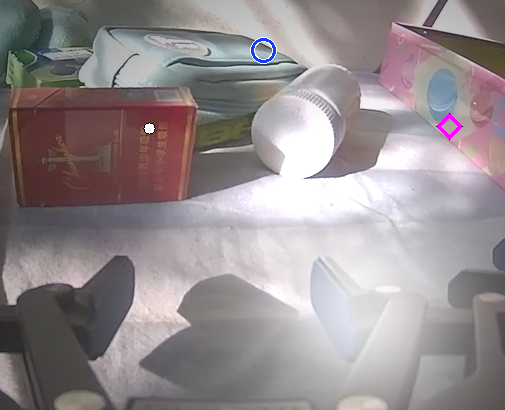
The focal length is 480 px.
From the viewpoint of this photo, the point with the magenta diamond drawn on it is 387 mm away.
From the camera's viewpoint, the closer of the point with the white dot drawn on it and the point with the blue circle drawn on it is the point with the white dot drawn on it.
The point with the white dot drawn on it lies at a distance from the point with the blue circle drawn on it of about 204 mm.
